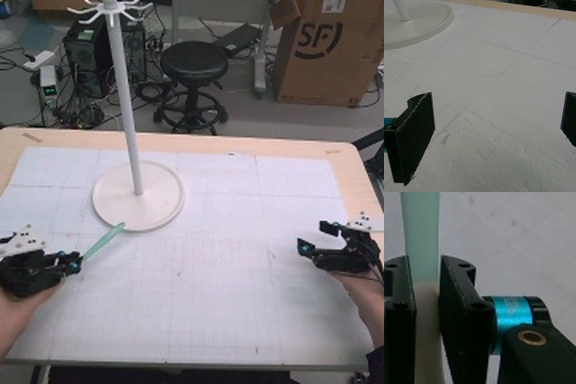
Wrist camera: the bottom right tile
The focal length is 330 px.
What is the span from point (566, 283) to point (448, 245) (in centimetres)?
6.9

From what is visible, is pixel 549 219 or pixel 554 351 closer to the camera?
pixel 554 351

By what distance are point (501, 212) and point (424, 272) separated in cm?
12.7

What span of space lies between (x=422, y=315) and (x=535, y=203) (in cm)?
16.0

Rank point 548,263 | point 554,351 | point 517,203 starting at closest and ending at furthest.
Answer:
point 554,351 < point 548,263 < point 517,203

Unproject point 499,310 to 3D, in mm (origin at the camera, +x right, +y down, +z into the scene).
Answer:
(4, 6, 87)

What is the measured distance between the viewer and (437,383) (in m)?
0.100

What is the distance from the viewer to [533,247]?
8.32 inches

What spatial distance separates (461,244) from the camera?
0.636ft

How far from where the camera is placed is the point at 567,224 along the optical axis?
0.766 feet

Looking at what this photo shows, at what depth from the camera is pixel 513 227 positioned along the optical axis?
0.216 metres

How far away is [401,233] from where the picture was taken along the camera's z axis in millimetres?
184

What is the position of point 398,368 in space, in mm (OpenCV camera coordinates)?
(-20, 20, 79)

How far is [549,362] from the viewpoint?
6.9cm

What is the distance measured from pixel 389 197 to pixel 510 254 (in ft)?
0.266

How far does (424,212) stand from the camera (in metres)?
0.117

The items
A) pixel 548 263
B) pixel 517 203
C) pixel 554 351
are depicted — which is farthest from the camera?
pixel 517 203

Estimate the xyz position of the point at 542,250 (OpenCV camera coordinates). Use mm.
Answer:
(35, -23, 212)

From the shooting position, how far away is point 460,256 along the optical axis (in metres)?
0.189

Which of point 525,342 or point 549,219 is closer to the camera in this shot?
point 525,342

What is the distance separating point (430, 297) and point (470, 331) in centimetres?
2.8

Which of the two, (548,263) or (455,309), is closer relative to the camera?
(455,309)

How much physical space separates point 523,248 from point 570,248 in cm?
3.1
